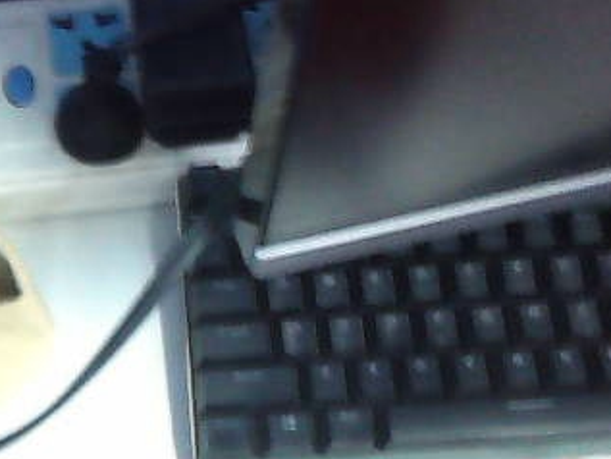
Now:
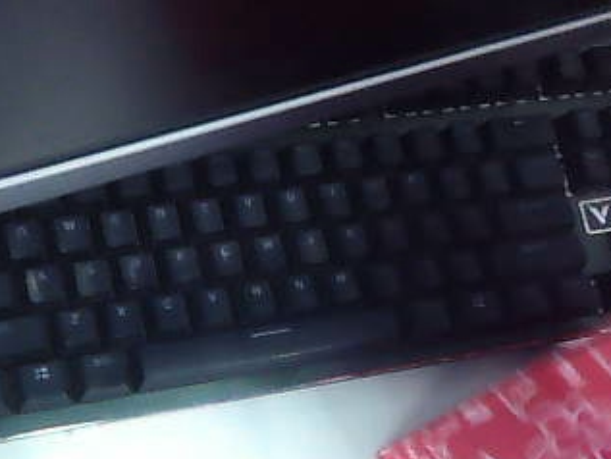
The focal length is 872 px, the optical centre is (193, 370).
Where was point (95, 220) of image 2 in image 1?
[354, 277]
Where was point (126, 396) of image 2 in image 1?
[370, 454]
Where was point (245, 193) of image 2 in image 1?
[514, 258]
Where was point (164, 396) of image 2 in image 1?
[409, 458]
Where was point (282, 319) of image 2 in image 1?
[543, 392]
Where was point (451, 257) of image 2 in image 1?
out of view
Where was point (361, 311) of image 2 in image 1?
out of view
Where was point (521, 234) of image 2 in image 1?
out of view
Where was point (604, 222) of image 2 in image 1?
out of view
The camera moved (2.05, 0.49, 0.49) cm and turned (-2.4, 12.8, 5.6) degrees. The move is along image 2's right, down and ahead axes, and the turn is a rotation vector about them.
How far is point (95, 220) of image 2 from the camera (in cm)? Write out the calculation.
Same point in image 1: (354, 277)
Lens distortion: small
Corrected for the turn = (354, 277) rotated by (2.4, -12.8, -5.6) degrees = (146, 236)
Shift in x = 146 - 95 = 51 px
Pixels from centre = 146 - 193 = -47 px
Depth = (focal length * move right - pixels from centre * move ahead) / shift = (872 * 2.05 - (-47) * 0.49) / 51 = (1787.6 - (-23.03)) / 51 = 1810.63 / 51 = 35.5 cm
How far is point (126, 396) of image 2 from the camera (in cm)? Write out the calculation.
Same point in image 1: (370, 454)
Lens distortion: small
Corrected for the turn = (370, 454) rotated by (2.4, -12.8, -5.6) degrees = (178, 408)
Shift in x = 178 - 126 = 52 px
Pixels from centre = 178 - 193 = -15 px
Depth = (focal length * move right - pixels from centre * move ahead) / shift = (872 * 2.05 - (-15) * 0.49) / 52 = (1787.6 - (-7.35)) / 52 = 1794.95 / 52 = 34.5 cm
